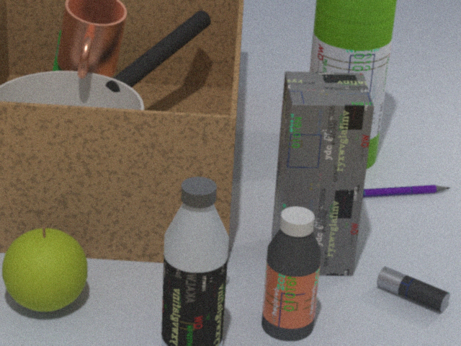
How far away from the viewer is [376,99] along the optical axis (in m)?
1.383

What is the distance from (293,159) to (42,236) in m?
0.246

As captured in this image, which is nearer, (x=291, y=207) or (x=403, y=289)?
(x=291, y=207)

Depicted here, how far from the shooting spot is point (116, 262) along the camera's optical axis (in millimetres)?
1241

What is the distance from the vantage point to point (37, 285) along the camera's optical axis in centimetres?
112.2

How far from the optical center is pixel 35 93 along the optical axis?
4.547ft

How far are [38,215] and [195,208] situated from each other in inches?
9.54

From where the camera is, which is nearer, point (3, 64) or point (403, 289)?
point (403, 289)

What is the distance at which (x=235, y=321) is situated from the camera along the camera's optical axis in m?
1.168

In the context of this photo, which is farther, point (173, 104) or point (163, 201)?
point (173, 104)

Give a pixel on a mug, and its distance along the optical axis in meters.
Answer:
(91, 39), 1.350 meters

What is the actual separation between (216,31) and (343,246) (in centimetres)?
42.7

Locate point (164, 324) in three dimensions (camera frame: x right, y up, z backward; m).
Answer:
(-0.059, -0.136, -1.102)

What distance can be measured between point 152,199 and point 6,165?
144 millimetres

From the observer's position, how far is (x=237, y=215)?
1.328 meters

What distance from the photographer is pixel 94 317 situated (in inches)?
45.72

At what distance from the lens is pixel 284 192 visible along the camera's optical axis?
3.891 feet

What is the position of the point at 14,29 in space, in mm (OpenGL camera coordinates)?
(-272, 180, -1551)
